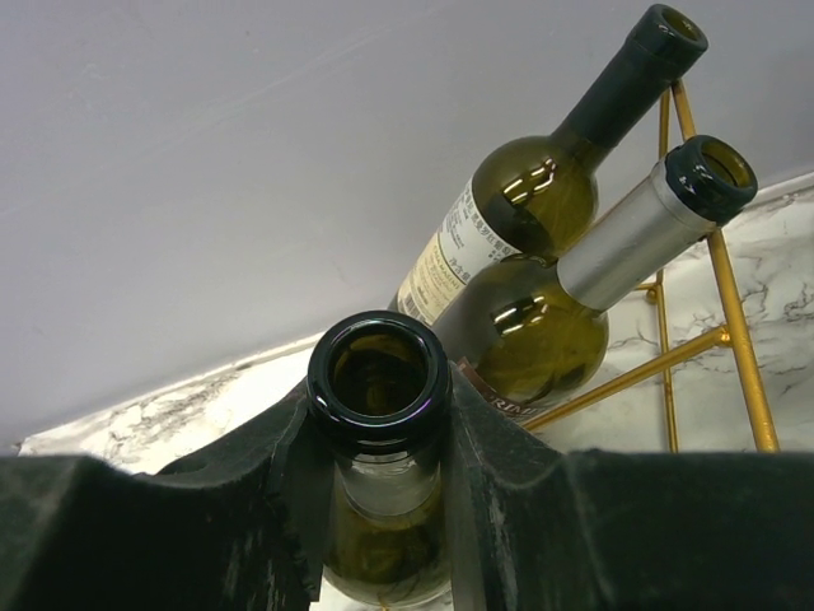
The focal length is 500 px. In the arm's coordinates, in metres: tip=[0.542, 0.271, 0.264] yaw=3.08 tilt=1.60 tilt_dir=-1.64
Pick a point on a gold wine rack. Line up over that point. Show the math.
Gold wine rack: pixel (733, 336)
Going straight down, the gripper lands at: (555, 571)
Error right in the image ≈ 0.096 m
Error up in the image ≈ 0.006 m
Image right, in the arm's axes = (cos(yaw), sin(yaw)) = (cos(3.08), sin(3.08)) = (-0.998, 0.062)
Image up, in the arm's axes = (-sin(yaw), cos(yaw)) = (-0.062, -0.998)
Move = error right × image right + error up × image up = 0.096 × (-0.998, 0.062) + 0.006 × (-0.062, -0.998) = (-0.096, 0.000) m
Goal = tip + move = (0.542, 0.271) + (-0.096, 0.000) = (0.446, 0.271) m
Length of the move = √((-0.096)² + 0.000²) = 0.096 m
Lined up before the move (within 0.02 m)? 0.096 ≥ 0.02, so no
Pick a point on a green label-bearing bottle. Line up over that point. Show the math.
Green label-bearing bottle: pixel (529, 197)
Going straight down, the gripper lands at: (555, 571)
Error right in the image ≈ 0.050 m (measured parallel to the ground, though from here the point appears left of the landing spot)
Error up in the image ≈ 0.134 m
Image right, in the arm's axes = (cos(yaw), sin(yaw)) = (cos(3.08), sin(3.08)) = (-0.998, 0.062)
Image up, in the arm's axes = (-sin(yaw), cos(yaw)) = (-0.062, -0.998)
Move = error right × image right + error up × image up = 0.050 × (-0.998, 0.062) + 0.134 × (-0.062, -0.998) = (-0.058, -0.131) m
Goal = tip + move = (0.542, 0.271) + (-0.058, -0.131) = (0.484, 0.140) m
Length of the move = √((-0.058)² + (-0.131)²) = 0.143 m
Lined up before the move (within 0.02 m)? 0.143 ≥ 0.02, so no
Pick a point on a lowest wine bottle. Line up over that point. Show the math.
Lowest wine bottle: pixel (524, 331)
Going straight down, the gripper lands at: (555, 571)
Error right in the image ≈ 0.032 m (measured parallel to the ground, though from here the point appears left of the landing spot)
Error up in the image ≈ 0.053 m
Image right, in the arm's axes = (cos(yaw), sin(yaw)) = (cos(3.08), sin(3.08)) = (-0.998, 0.062)
Image up, in the arm's axes = (-sin(yaw), cos(yaw)) = (-0.062, -0.998)
Move = error right × image right + error up × image up = 0.032 × (-0.998, 0.062) + 0.053 × (-0.062, -0.998) = (-0.035, -0.051) m
Goal = tip + move = (0.542, 0.271) + (-0.035, -0.051) = (0.507, 0.220) m
Length of the move = √((-0.035)² + (-0.051)²) = 0.062 m
Lined up before the move (within 0.02 m)? 0.062 ≥ 0.02, so no
